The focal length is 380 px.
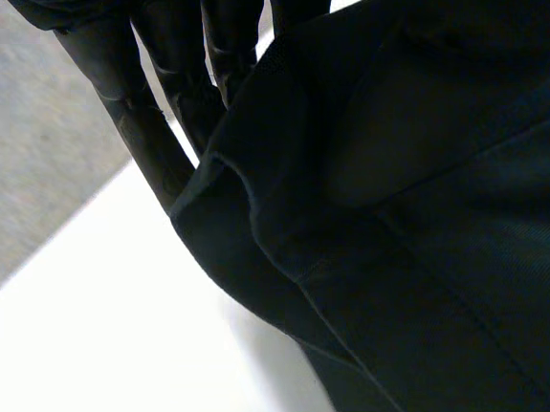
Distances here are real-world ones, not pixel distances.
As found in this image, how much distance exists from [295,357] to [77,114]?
1.444 feet

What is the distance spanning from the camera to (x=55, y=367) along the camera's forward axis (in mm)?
391

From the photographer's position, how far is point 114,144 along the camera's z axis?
56.0 cm

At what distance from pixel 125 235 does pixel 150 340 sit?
0.162m

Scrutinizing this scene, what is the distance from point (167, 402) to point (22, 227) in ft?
1.159

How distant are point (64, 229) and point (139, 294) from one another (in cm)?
20.8

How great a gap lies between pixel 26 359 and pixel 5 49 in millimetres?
366

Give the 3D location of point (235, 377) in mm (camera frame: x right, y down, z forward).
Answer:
(-33, 145, 315)

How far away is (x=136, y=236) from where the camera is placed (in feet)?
1.545

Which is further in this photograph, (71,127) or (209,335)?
(71,127)

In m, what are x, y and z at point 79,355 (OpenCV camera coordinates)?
(-0.203, 0.156, 0.391)

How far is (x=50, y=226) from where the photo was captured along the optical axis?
541 millimetres

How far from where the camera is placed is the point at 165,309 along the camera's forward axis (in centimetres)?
38.5

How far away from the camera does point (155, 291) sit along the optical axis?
0.407 metres

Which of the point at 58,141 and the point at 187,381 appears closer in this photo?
the point at 187,381

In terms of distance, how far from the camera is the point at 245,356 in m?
0.323

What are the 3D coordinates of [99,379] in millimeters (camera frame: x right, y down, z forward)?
(-170, 168, 363)

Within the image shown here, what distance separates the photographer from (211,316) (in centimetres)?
35.9

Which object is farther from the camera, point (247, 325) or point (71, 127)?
point (71, 127)

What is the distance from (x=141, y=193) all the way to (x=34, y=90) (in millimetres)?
183

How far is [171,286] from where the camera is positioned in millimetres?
401
